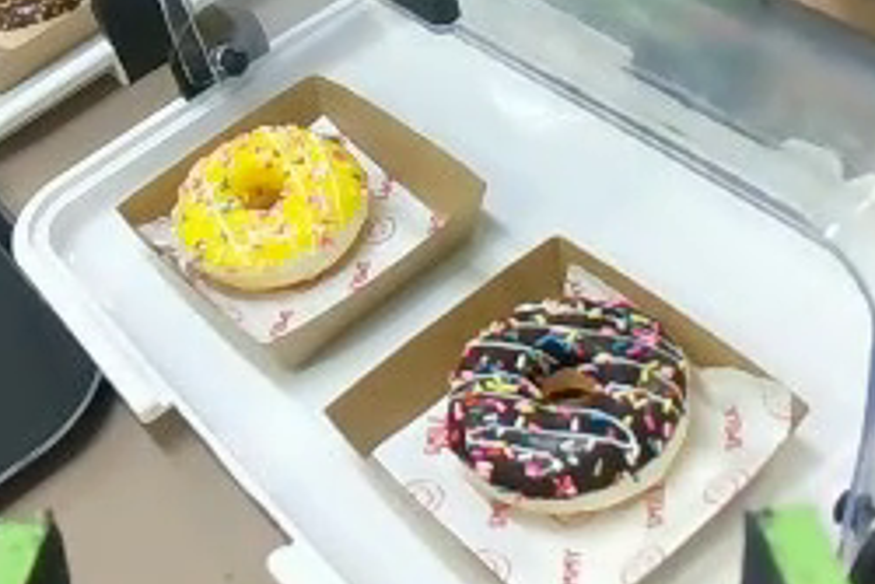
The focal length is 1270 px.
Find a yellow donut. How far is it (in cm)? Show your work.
Pixel: (271, 211)
Edges: (176, 208), (365, 208)
Span in the image = 365 - 176 = 189 px
Real span: about 9.3 cm
Depth = focal length * real span / span in the image = 1270 * 9.3 / 189 = 62.5 cm
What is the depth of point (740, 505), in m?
0.452
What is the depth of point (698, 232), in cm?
55.5
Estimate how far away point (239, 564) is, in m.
0.494
